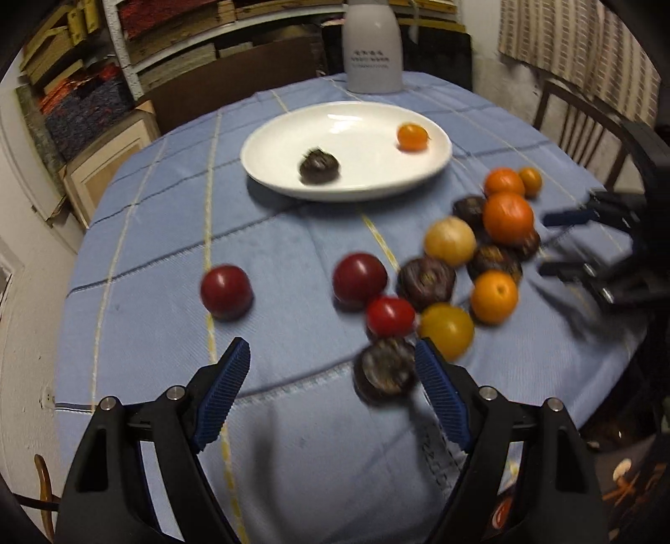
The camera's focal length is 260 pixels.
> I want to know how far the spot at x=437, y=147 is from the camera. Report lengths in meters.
I'd estimate 0.269 meters.
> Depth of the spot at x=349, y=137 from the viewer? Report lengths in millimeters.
Around 326 millimeters.
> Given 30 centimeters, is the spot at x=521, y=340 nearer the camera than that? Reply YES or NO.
YES
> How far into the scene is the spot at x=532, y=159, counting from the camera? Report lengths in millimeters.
The depth is 284 millimeters.
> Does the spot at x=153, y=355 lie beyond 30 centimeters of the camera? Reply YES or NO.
NO
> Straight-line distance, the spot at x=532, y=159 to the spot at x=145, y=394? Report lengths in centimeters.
Approximately 56.3 centimeters.
